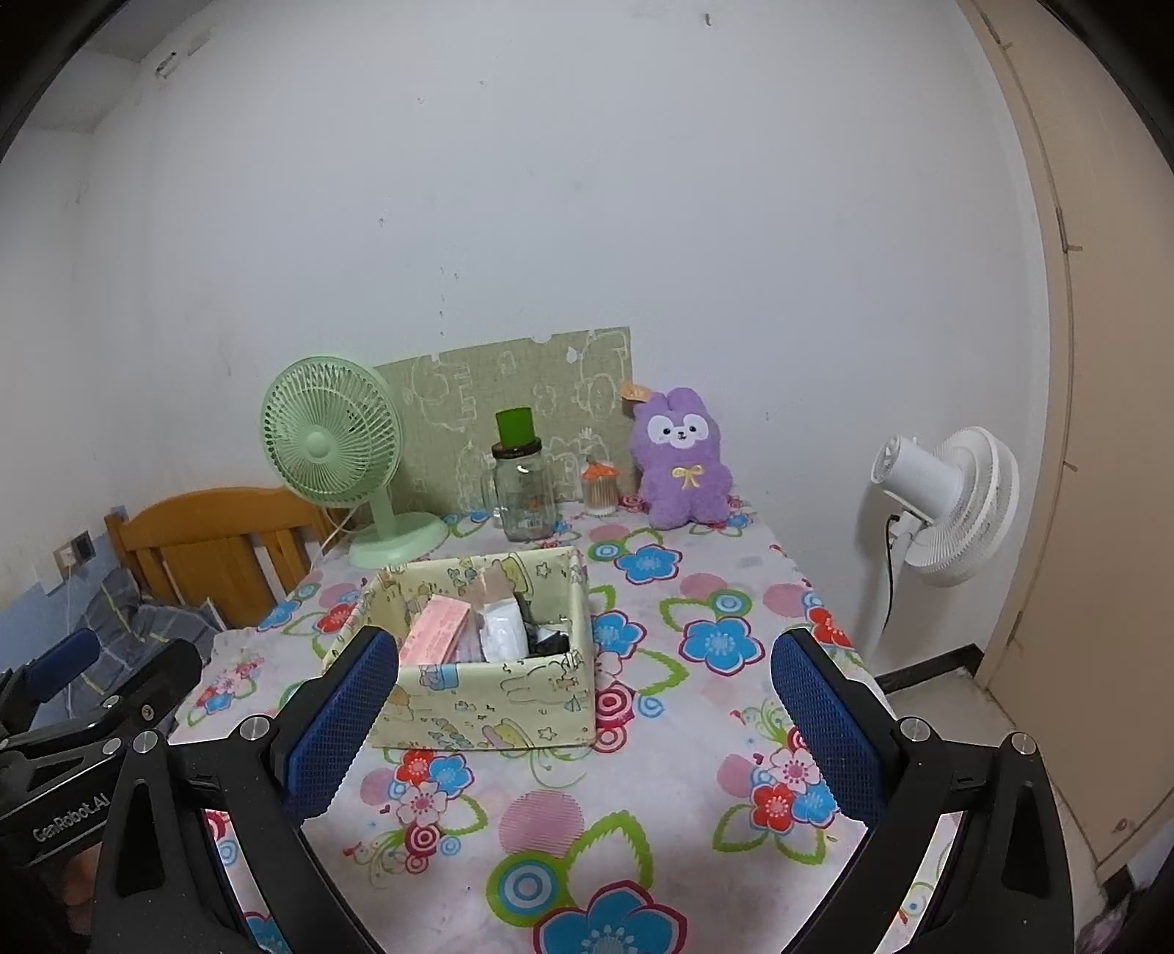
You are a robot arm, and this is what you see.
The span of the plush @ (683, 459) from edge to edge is 132 mm.
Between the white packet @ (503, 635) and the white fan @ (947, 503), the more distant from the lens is the white fan.
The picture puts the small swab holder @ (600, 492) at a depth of 687 mm.
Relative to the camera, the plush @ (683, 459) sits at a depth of 623 mm.
